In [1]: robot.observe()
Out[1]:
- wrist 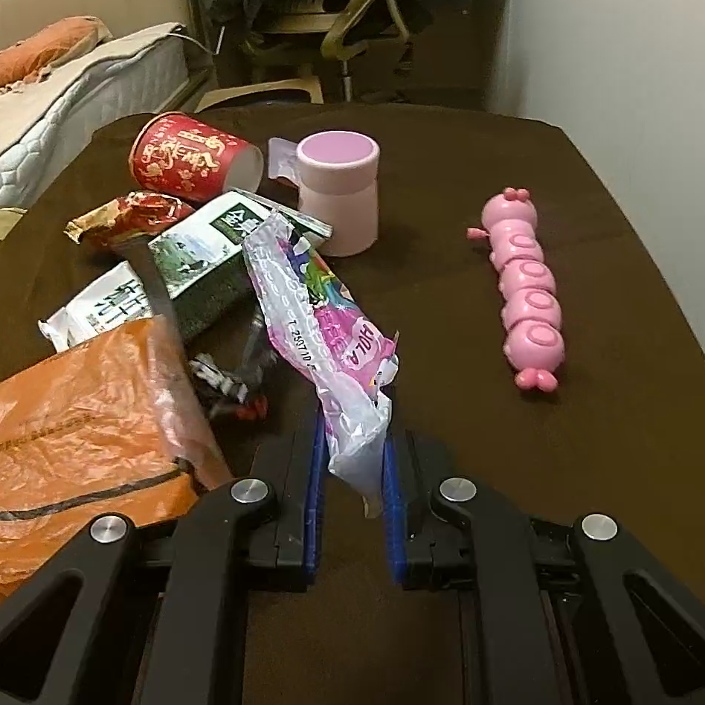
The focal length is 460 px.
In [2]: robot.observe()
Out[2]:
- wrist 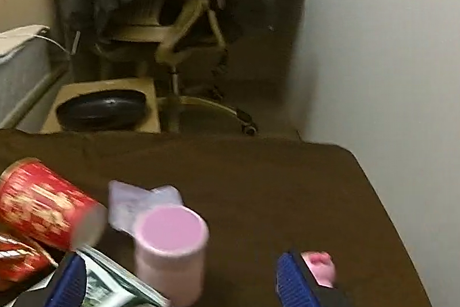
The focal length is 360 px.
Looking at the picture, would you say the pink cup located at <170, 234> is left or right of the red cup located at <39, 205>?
Right.
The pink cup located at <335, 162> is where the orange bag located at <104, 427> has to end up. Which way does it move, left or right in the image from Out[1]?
Right.
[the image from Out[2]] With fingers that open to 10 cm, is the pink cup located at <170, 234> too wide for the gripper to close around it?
No.
